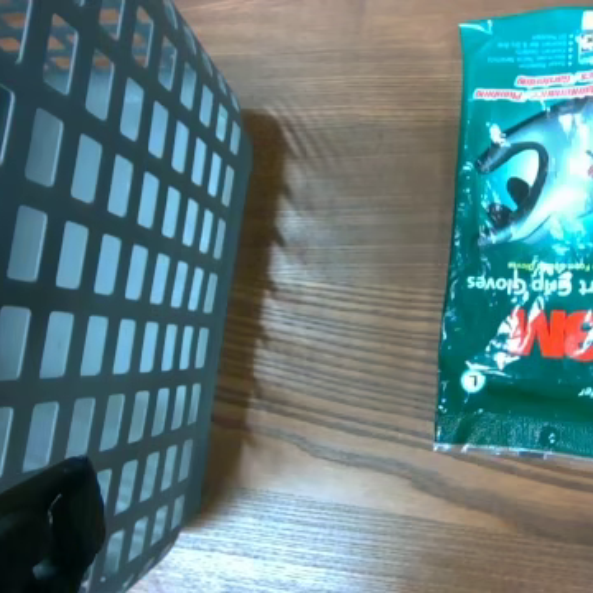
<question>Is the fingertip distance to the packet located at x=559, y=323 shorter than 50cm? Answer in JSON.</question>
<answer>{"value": true}</answer>
